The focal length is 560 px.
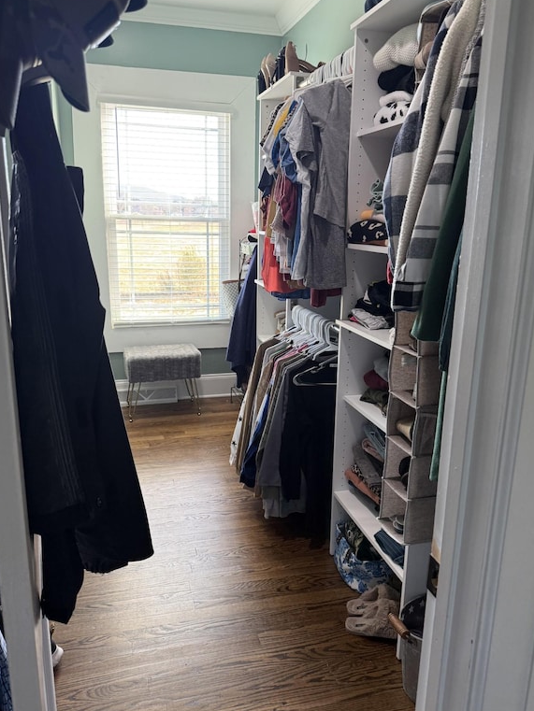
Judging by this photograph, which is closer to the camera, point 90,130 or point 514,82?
point 514,82

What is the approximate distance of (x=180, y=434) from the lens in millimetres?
3788

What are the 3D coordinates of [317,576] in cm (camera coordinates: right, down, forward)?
(21, 92, 232)

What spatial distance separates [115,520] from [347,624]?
127cm

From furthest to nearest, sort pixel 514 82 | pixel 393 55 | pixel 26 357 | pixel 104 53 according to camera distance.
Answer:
pixel 104 53 → pixel 393 55 → pixel 26 357 → pixel 514 82

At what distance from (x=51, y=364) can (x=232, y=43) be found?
12.5ft

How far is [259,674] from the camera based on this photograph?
6.02ft

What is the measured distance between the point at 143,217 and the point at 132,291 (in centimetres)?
55

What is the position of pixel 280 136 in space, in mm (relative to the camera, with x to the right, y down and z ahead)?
(54, -892, 2279)

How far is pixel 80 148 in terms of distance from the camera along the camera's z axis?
12.5 feet

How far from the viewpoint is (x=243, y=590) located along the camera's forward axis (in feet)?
7.35

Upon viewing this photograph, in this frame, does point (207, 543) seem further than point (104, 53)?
No

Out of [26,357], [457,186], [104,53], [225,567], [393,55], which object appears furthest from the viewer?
[104,53]

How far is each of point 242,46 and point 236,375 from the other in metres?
2.40

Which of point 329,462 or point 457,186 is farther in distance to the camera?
point 329,462

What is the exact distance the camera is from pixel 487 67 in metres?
0.76

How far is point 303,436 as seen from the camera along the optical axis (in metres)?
2.46

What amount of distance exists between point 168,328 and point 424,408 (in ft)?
10.0

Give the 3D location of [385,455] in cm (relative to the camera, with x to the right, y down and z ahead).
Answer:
(39, 33, 183)

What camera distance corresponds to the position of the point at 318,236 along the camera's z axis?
84.7 inches

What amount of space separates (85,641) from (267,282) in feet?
5.69

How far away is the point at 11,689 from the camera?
2.64 ft

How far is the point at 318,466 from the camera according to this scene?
2.50m
